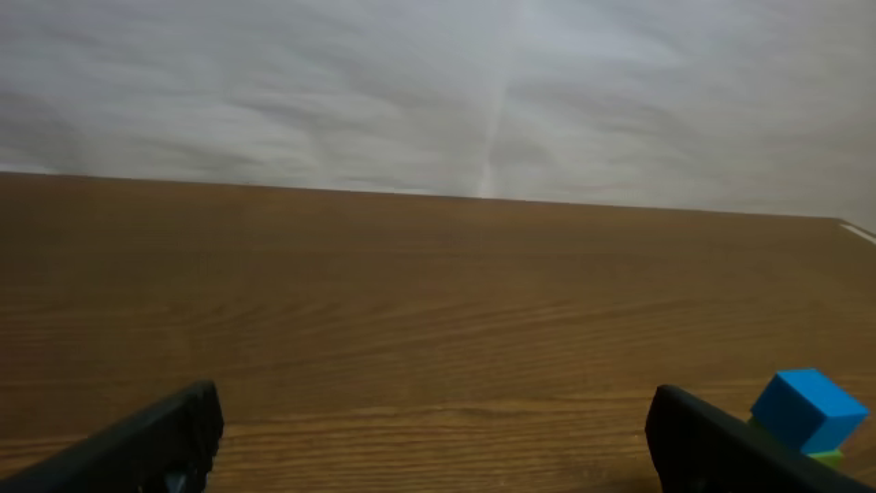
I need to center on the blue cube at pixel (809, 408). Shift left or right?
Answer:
right
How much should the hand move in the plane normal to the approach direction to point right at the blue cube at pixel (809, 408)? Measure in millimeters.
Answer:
173 mm to the right / 85 mm down
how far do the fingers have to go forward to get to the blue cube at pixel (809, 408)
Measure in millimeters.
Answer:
~91 mm
